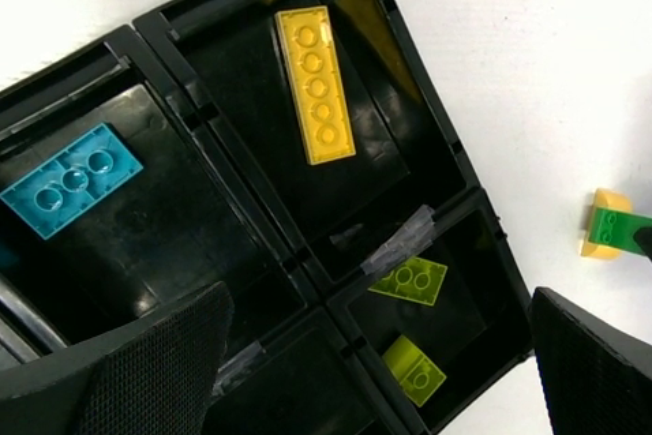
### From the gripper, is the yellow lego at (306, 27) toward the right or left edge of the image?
left

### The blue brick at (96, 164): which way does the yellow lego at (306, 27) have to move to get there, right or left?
left

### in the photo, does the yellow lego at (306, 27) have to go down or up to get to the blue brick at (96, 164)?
down

